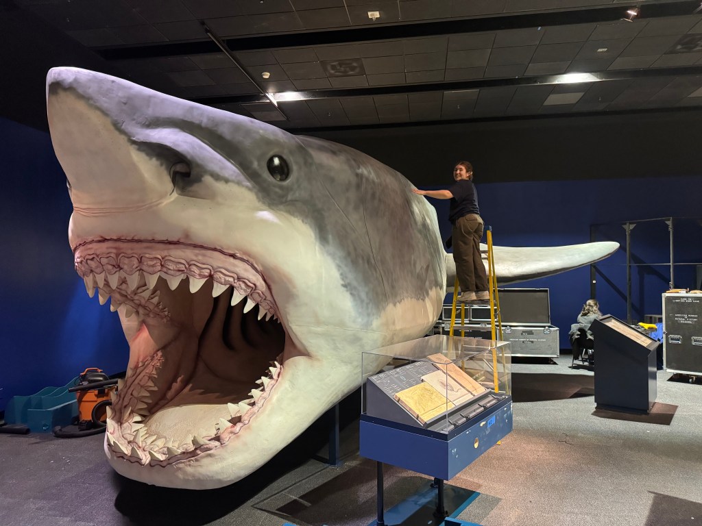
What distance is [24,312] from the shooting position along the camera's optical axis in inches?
188

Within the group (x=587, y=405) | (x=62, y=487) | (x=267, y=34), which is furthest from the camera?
(x=267, y=34)

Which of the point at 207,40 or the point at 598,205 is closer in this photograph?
the point at 207,40

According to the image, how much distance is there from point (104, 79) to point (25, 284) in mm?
4223

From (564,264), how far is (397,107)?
167 inches

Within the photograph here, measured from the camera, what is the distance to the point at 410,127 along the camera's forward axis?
8633 mm

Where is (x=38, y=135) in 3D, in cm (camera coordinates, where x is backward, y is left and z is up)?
(-491, 326, 133)

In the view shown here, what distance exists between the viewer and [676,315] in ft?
18.9

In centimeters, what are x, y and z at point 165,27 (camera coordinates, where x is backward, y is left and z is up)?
(-553, 218, 277)

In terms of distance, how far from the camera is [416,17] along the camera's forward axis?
17.5 feet

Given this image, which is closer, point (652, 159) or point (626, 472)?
point (626, 472)

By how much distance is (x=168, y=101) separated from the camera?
1.62 meters

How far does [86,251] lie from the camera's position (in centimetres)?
174

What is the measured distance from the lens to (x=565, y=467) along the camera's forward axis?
3.08m

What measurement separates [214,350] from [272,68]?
199 inches

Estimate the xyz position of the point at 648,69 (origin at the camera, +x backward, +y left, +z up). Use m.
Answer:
(-6.79, -4.30, 2.80)

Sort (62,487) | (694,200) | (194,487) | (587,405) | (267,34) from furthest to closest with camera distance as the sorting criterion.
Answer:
(694,200) → (267,34) → (587,405) → (62,487) → (194,487)

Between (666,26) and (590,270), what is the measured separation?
3855 millimetres

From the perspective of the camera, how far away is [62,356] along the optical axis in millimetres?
5266

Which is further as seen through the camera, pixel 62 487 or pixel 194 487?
pixel 62 487

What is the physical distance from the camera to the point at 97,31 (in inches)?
218

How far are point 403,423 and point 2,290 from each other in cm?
450

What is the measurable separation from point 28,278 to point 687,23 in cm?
785
